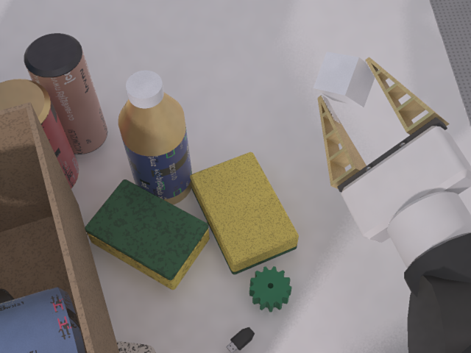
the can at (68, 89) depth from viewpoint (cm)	58
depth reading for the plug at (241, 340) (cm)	56
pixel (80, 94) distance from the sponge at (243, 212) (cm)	19
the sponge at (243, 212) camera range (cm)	61
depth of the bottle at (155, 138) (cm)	54
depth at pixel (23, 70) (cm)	74
